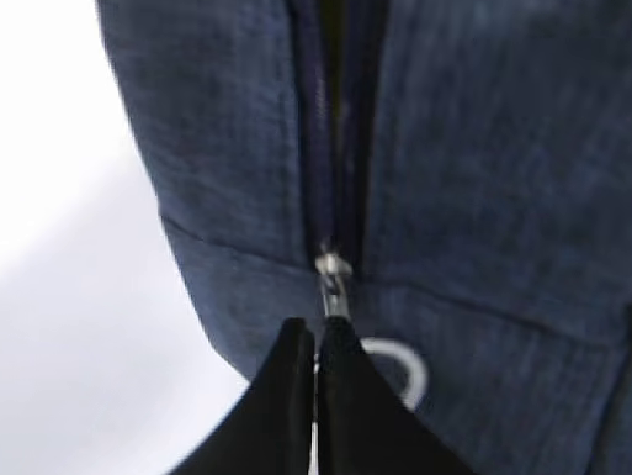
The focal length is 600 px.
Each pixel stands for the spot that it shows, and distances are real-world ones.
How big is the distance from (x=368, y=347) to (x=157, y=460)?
0.397 ft

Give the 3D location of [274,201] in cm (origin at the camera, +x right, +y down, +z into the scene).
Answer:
(-0.7, -0.6, 10.4)

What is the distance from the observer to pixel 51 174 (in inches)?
13.36

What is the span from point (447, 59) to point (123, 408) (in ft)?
0.638

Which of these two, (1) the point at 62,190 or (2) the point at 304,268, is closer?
(2) the point at 304,268

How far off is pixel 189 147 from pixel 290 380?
1.65 inches

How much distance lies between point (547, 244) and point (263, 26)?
0.169ft

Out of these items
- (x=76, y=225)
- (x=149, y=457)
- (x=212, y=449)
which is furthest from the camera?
(x=76, y=225)

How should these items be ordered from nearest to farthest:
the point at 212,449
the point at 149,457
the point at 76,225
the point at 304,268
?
the point at 212,449 < the point at 304,268 < the point at 149,457 < the point at 76,225

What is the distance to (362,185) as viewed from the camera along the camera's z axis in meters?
0.095

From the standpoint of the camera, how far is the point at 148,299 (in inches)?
10.33

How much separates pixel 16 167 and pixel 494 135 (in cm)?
33.4

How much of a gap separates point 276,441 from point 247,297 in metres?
0.052

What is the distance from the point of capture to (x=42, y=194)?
32.8 cm

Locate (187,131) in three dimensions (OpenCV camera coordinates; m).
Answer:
(-0.021, -0.017, 0.099)

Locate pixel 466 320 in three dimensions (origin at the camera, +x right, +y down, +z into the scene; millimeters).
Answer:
(26, 15, 107)

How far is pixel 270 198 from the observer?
10.4 cm

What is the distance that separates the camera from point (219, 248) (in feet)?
0.388

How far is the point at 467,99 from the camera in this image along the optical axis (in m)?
0.078

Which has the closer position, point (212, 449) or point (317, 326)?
point (212, 449)

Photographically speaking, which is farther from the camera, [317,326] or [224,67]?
[317,326]

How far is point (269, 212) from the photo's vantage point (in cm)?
10.6

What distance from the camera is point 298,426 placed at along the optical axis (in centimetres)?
8.9
